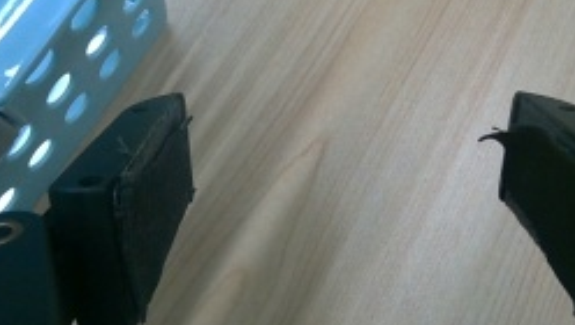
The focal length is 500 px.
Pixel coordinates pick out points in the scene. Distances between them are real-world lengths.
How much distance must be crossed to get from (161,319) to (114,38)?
0.265 ft

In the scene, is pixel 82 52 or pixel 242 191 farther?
pixel 242 191

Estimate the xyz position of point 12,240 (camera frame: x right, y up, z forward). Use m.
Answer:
(-0.037, -0.011, 0.071)

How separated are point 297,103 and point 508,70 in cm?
7.9

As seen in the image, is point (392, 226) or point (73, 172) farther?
point (392, 226)

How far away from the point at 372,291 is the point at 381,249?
0.01m

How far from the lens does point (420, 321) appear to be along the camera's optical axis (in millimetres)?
157

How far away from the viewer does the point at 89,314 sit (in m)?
0.08

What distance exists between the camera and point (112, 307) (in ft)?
0.26

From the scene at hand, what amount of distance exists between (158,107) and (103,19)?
0.128ft

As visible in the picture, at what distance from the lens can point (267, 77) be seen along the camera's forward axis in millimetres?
168

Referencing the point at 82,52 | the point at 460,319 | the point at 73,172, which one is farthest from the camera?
the point at 460,319

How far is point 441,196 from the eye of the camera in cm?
16.6

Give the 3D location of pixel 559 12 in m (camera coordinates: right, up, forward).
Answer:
(0.105, 0.057, 0.184)

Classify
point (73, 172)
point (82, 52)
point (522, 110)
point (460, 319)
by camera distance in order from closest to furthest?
1. point (73, 172)
2. point (522, 110)
3. point (82, 52)
4. point (460, 319)

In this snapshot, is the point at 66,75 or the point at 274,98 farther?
the point at 274,98

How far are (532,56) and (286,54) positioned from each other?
0.09 m

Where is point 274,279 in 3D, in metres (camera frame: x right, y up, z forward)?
(-0.004, -0.036, 0.156)

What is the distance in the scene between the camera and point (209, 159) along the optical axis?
16.1cm

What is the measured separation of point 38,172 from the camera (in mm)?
141

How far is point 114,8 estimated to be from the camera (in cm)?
12.3

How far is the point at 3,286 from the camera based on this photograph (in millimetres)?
63

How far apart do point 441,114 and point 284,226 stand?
0.219ft
